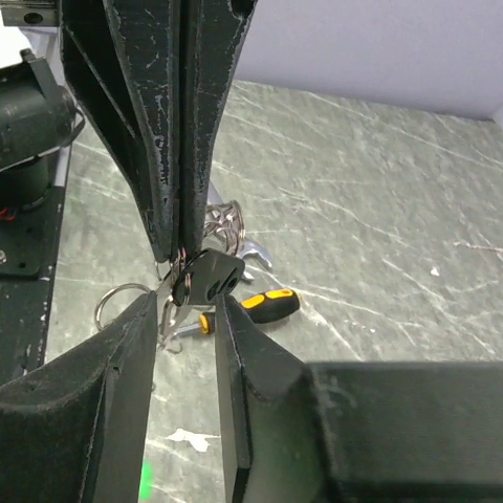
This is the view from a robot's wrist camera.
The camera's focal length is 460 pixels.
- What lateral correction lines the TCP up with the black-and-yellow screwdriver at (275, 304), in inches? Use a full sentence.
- The left/right gap between the gripper fingers and the black-and-yellow screwdriver at (275, 304) measures 2.8 inches to the right.
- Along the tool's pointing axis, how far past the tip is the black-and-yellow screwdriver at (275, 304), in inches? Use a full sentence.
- Projected onto the approach axis, the distance from the fingertips to the black-and-yellow screwdriver at (275, 304) comes to 6.2 inches.
